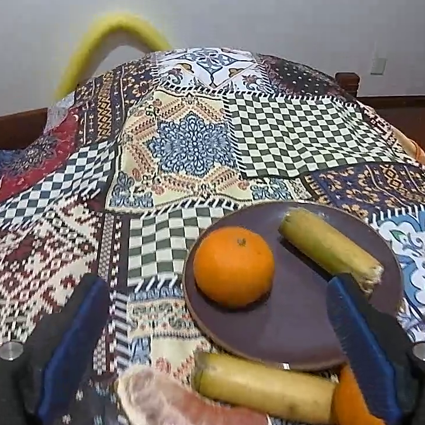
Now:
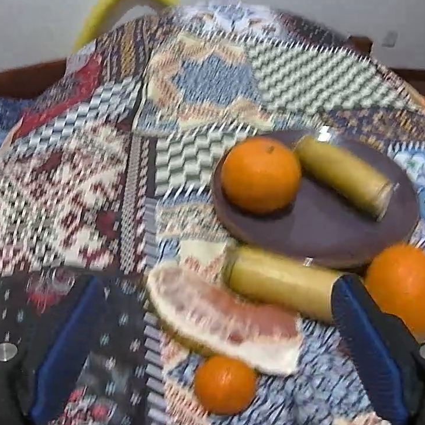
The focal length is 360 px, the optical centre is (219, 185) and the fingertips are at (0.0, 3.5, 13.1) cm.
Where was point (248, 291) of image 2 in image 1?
[218, 396]
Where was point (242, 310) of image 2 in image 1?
[213, 414]
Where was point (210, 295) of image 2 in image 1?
[180, 401]
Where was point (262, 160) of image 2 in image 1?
[234, 254]
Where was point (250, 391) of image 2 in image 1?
out of view
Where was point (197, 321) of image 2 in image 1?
out of view
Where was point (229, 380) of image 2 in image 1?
out of view
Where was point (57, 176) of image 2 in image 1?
[29, 266]
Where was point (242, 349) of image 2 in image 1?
out of view
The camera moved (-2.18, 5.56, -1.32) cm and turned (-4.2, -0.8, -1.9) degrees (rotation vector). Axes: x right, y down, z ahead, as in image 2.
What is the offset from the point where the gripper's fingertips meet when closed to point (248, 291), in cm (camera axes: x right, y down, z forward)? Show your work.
In image 1: (218, 396)
Lens distortion: too large to triangulate
Estimated depth ≈ 23.9 cm
Right of the camera ≈ 1.9 cm
Down from the camera ≈ 7.2 cm
From the fingertips = (right, down, depth) - fingertips = (1.9, 7.2, 23.9) - (0.0, 3.5, 13.1) = (1.9, 3.7, 10.8) cm
Would the fingertips close on that exact spot? no
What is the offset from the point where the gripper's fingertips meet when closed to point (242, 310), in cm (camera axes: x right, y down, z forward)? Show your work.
In image 1: (213, 414)
Lens distortion: too large to triangulate
Estimated depth ≈ 23.0 cm
Right of the camera ≈ 1.5 cm
Down from the camera ≈ 8.3 cm
From the fingertips = (right, down, depth) - fingertips = (1.5, 8.3, 23.0) - (0.0, 3.5, 13.1) = (1.5, 4.8, 9.9) cm
Would the fingertips close on that exact spot? no
